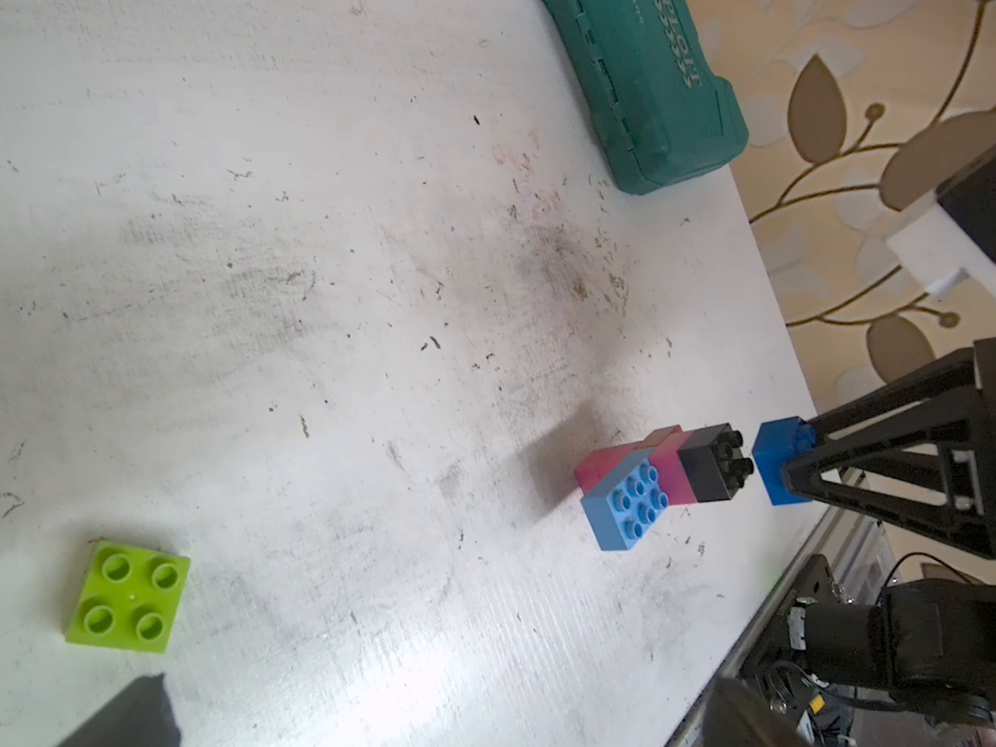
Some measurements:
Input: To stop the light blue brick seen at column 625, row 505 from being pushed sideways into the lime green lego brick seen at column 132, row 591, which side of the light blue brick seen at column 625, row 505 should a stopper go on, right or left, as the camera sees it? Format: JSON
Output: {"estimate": "left"}
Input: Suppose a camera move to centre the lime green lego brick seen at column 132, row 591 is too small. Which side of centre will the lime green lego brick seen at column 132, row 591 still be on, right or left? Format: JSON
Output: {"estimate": "left"}
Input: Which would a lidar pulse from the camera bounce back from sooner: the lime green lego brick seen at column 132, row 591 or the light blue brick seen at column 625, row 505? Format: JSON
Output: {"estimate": "the lime green lego brick"}
